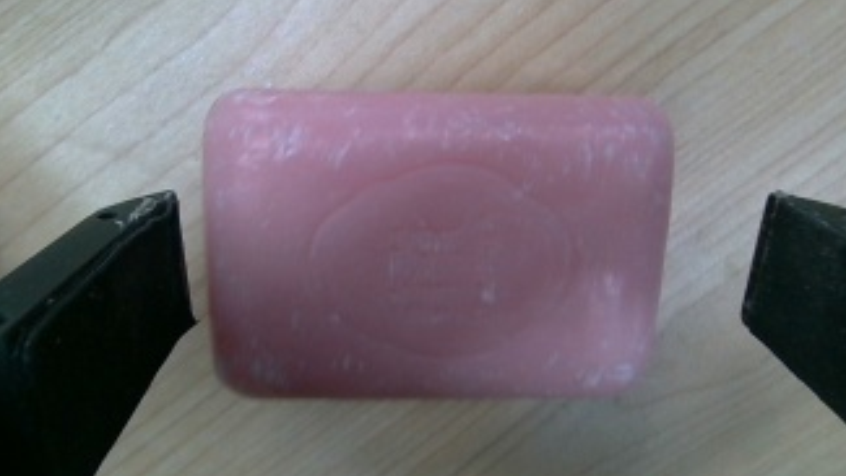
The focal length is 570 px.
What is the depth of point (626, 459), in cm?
13.0
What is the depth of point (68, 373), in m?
0.06
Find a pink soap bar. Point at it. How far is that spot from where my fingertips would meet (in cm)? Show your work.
Where the fingertips would meet: pixel (456, 213), depth ≈ 11.2 cm
Pink soap bar: pixel (441, 243), depth ≈ 8.8 cm
Ahead = object depth - fingertip depth = 8.8 - 11.2 = -2.4 cm
Right of the fingertips ≈ -0.4 cm
Down from the fingertips ≈ 0.4 cm
Distance = √(ahead² + right² + down²) = √((-2.4)² + (-0.4)² + 0.4²) = 2.5 cm
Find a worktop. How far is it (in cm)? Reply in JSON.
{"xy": [636, 9], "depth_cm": 11.3}
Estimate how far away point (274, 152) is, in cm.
8.3
